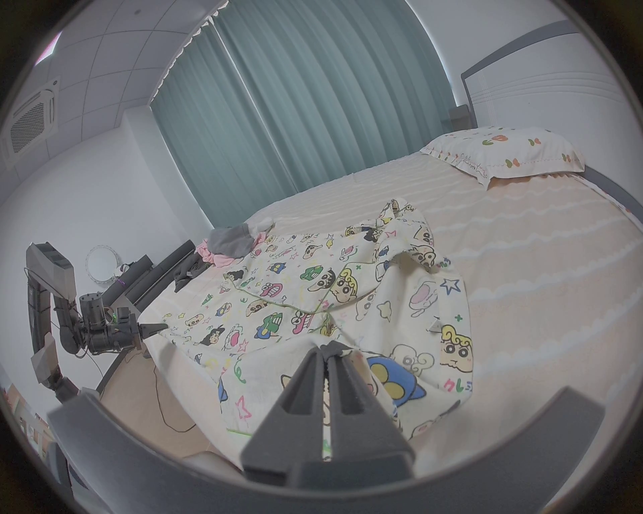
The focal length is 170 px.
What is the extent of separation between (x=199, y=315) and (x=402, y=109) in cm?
176.9

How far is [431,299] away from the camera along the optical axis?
0.169 metres

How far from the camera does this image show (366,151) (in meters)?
1.319

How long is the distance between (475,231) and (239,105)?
6.973 feet

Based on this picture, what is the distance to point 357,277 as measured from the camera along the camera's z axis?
22.7 centimetres

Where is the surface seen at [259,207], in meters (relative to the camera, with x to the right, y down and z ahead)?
(-0.764, -0.605, 2.021)

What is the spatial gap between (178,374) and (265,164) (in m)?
1.884

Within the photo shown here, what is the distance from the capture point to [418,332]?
0.151 metres

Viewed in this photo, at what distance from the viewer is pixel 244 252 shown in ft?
1.971

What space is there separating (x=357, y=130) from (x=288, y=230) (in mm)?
1213

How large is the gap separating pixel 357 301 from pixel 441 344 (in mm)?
114

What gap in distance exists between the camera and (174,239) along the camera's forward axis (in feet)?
7.252

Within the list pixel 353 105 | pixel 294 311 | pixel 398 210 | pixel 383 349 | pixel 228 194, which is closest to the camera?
pixel 383 349

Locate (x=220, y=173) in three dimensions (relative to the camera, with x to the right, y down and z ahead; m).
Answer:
(-1.275, -1.061, 1.870)

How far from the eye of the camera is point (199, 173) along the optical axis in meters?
1.947

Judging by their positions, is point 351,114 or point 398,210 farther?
point 351,114

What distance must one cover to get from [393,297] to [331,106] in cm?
162.6

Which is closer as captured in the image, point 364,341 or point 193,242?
point 364,341

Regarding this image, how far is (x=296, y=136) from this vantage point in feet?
4.578

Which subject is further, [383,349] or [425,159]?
[425,159]

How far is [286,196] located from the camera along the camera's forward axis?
5.899ft

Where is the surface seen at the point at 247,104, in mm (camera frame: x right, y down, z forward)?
(-731, -1507, 1276)

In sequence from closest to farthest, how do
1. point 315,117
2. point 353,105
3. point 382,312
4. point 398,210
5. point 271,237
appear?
point 382,312
point 398,210
point 271,237
point 353,105
point 315,117
